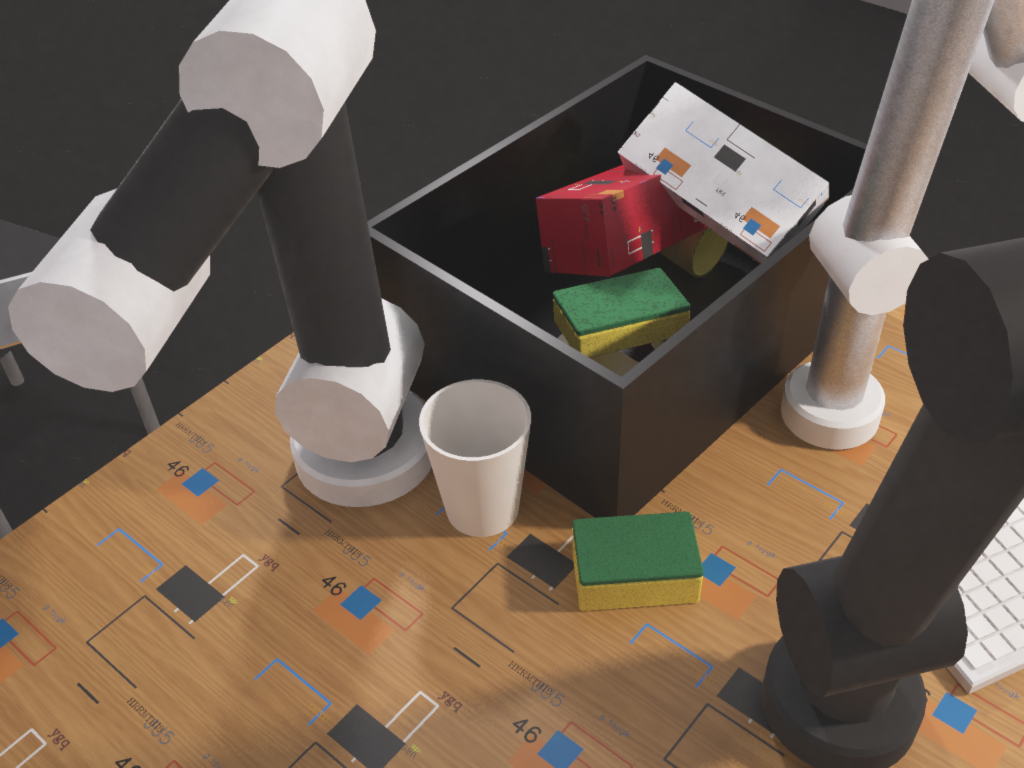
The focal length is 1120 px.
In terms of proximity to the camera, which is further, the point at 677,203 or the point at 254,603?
the point at 677,203

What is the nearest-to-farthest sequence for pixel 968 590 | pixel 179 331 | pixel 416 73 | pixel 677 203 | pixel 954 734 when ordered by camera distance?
pixel 954 734, pixel 968 590, pixel 677 203, pixel 179 331, pixel 416 73

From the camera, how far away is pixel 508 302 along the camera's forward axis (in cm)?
115.5

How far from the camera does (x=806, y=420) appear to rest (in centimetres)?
98.7

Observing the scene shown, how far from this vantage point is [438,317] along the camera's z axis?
3.148 feet

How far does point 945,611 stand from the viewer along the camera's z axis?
703 millimetres

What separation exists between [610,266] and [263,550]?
38.2 cm

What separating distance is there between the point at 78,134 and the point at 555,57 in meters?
1.41

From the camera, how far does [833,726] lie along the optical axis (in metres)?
0.77

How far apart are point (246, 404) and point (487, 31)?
2.72 metres

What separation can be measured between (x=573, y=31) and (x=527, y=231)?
254.6cm

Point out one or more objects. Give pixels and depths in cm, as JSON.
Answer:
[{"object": "cup", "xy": [477, 432], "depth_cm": 95.0}]

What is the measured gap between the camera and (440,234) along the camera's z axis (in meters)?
1.05

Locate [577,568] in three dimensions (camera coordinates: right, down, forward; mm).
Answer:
(51, 145, 879)

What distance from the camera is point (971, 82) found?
3.21m

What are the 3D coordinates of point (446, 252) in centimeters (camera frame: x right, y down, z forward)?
(-6.3, -12.6, 107.2)

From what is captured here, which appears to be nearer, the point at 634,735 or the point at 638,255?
the point at 634,735

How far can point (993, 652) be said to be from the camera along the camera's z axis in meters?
0.83
